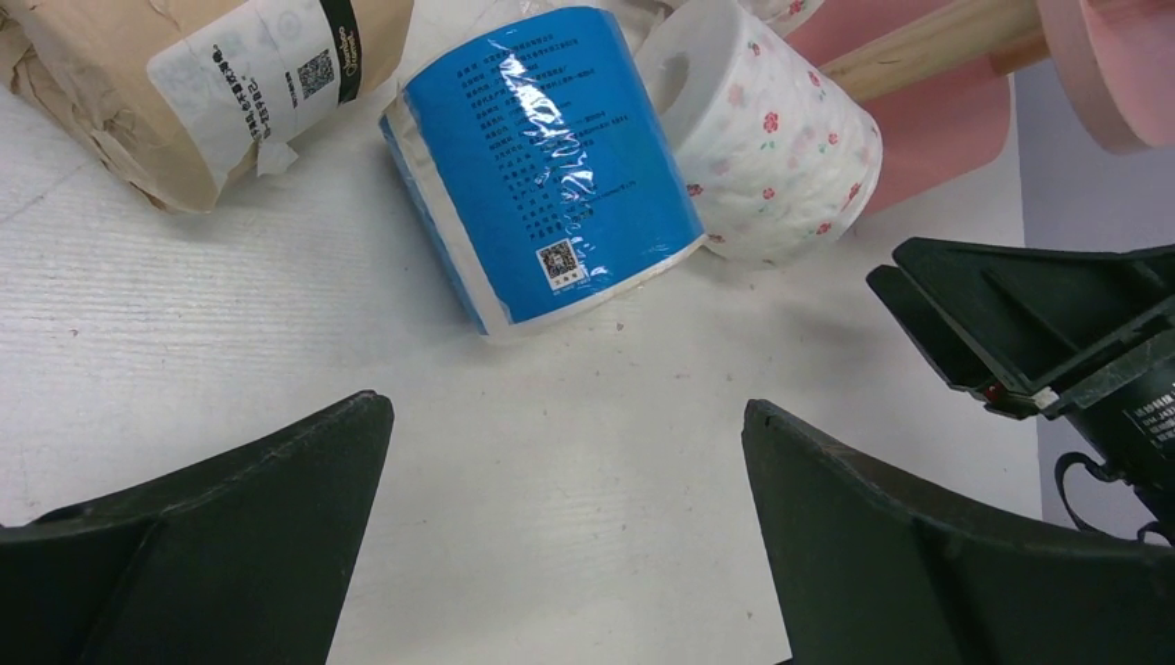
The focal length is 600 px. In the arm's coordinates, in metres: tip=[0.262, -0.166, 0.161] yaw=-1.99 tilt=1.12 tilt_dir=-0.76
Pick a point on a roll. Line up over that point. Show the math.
Roll: at (524, 135)
Going straight down, the gripper lands at: (386, 409)
Error right in the picture ≈ 0.013 m
Error up in the picture ≈ 0.096 m
Picture right, in the arm's axes = (cos(yaw), sin(yaw)) = (cos(-1.99), sin(-1.99)) = (-0.407, -0.913)
Picture up, in the arm's axes = (-sin(yaw), cos(yaw)) = (0.913, -0.407)
Move = error right · picture right + error up · picture up = 0.013 · (-0.407, -0.913) + 0.096 · (0.913, -0.407) = (0.082, -0.051) m
New position = tip + move = (0.262, -0.166) + (0.082, -0.051) = (0.344, -0.217) m
Distance to move = √(0.082² + (-0.051)²) = 0.097 m
Already lined up (within 0.02 m)? 0.097 ≥ 0.02, so no
